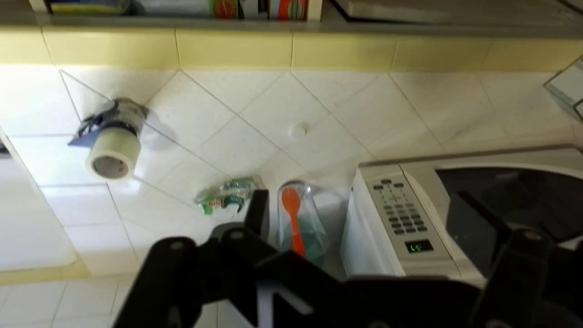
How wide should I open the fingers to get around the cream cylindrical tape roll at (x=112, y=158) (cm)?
~5.6 cm
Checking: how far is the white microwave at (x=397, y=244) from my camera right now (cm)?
~48.9 cm
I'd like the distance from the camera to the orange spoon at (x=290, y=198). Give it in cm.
~63.3 cm
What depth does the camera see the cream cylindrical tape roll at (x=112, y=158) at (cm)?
~43.4 cm
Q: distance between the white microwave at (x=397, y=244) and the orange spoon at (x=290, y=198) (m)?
~0.221 m
